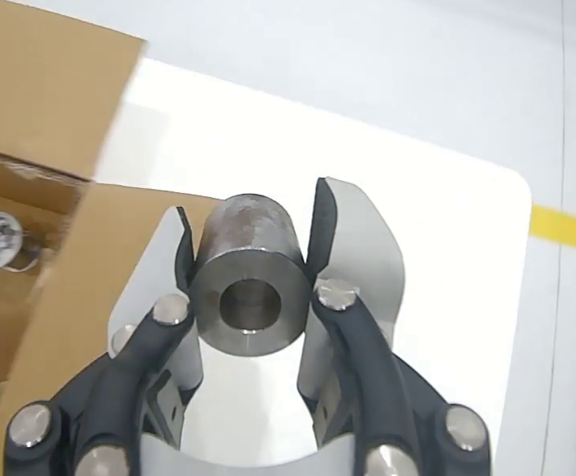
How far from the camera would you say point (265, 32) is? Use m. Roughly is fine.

around 1.15 metres

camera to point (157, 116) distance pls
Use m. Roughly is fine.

around 0.44 metres

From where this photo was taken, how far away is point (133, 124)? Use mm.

around 439 millimetres

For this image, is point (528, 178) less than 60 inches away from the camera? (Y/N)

Y

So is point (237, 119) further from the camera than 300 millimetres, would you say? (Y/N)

Y

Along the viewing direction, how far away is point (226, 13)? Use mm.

around 1155 millimetres

